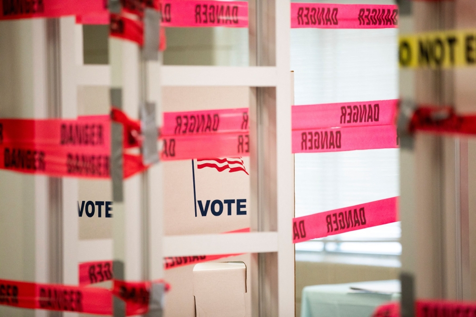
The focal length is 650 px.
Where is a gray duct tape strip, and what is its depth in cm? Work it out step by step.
Location: (117, 161)
Endpoints: (115, 122), (117, 201)
Size in pixels = sqrt((117 - 115)^2 + (201 - 122)^2) = 79 px
Real size ≈ 18.3 cm
Distance from the camera = focal length * real size / size in pixels = 650 * 18.3 / 79 = 150.6 cm
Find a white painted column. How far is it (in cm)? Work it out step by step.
Location: (133, 180)
Endpoints: (130, 43), (133, 279)
Size in pixels = sqrt((133 - 130)^2 + (279 - 43)^2) = 236 px
Real size ≈ 54.6 cm
Distance from the camera = focal length * real size / size in pixels = 650 * 54.6 / 236 = 150.4 cm
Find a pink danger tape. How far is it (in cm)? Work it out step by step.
Location: (343, 16)
Endpoints: (291, 15), (397, 16)
Size in pixels = sqrt((397 - 291)^2 + (16 - 15)^2) = 106 px
Real size ≈ 36.7 cm
Distance from the camera = focal length * real size / size in pixels = 650 * 36.7 / 106 = 225.0 cm
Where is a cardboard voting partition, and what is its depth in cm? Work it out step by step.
Location: (203, 193)
Endpoints: (194, 315), (211, 87)
Size in pixels = sqrt((211 - 194)^2 + (315 - 87)^2) = 229 px
Real size ≈ 90.4 cm
Distance from the camera = focal length * real size / size in pixels = 650 * 90.4 / 229 = 256.6 cm
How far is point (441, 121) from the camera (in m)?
1.419
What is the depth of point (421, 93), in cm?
144.1
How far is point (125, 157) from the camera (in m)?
1.508
